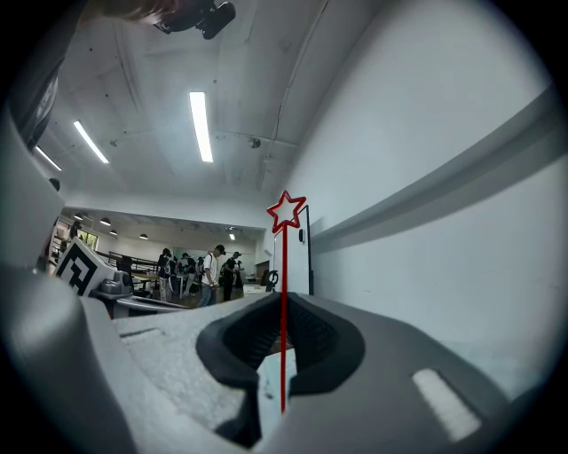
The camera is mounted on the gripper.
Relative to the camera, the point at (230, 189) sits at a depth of 3393 mm.
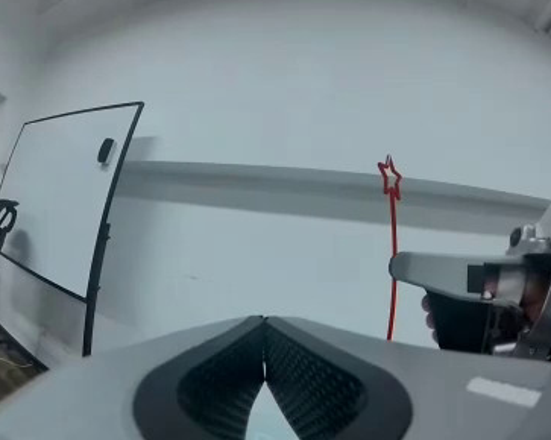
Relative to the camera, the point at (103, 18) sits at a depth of 1554 mm.
